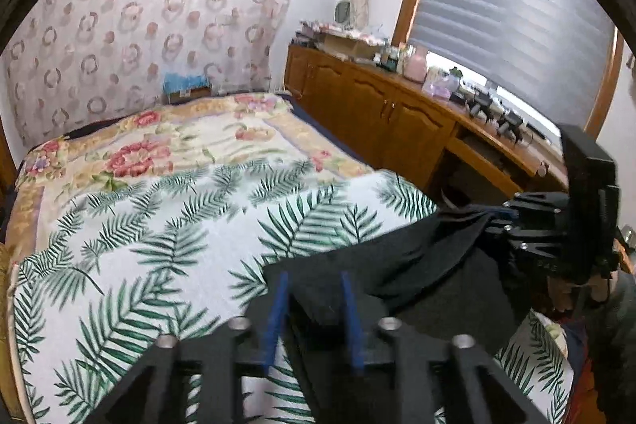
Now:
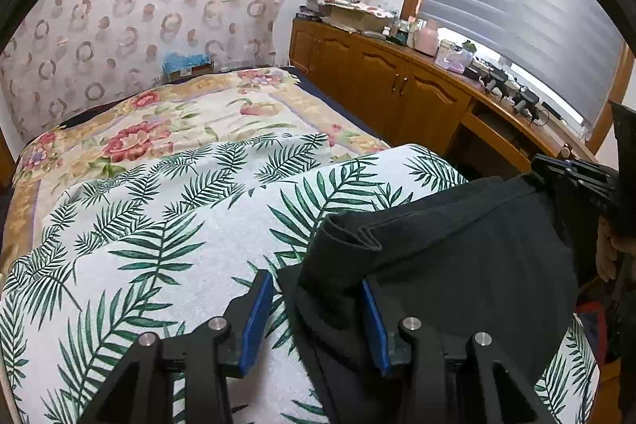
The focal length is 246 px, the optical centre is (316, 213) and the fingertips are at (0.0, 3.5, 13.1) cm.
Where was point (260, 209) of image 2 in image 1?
[252, 222]
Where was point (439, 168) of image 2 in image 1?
[404, 192]
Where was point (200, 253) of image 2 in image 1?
[205, 253]
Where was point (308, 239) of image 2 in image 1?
[287, 246]
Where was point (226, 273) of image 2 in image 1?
[224, 268]
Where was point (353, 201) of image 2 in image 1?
[325, 218]
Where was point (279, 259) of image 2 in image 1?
[264, 259]
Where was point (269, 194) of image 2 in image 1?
[259, 211]
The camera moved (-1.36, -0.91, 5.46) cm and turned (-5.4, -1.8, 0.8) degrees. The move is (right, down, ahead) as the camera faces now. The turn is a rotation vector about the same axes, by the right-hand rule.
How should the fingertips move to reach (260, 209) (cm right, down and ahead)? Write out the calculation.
Match in image 1: (252, 222)
Lens distortion: small
With the camera's turn undone = (252, 222) rotated by (5.4, 1.8, -0.8) degrees = (260, 200)
Shift in y = 200 − 209 = -9 px, too small to triangulate
Estimated depth ≈ 18.3 cm
Right of the camera = (x − centre x) × depth ÷ focal length = (260 − 316) × 18.3 ÷ 246 = -4.2 cm
Down from the camera = (y − centre y) × depth ÷ focal length = (209 − 213) × 18.3 ÷ 246 = -0.3 cm
Offset = (right, down, depth) − fingertips = (-4.2, -0.3, 18.3) − (0.0, 3.5, 13.1) = (-4.2, -3.8, 5.2) cm
If I closed now, would that point be between the fingertips? no
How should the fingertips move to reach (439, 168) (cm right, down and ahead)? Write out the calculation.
Match in image 1: (404, 192)
Lens distortion: too large to triangulate
Estimated depth ≈ 26.4 cm
Right of the camera ≈ 14.7 cm
Down from the camera ≈ -5.4 cm
Offset = (right, down, depth) − fingertips = (14.7, -5.4, 26.4) − (0.0, 3.5, 13.1) = (14.7, -8.9, 13.3) cm
If I closed now, would that point be between the fingertips? no
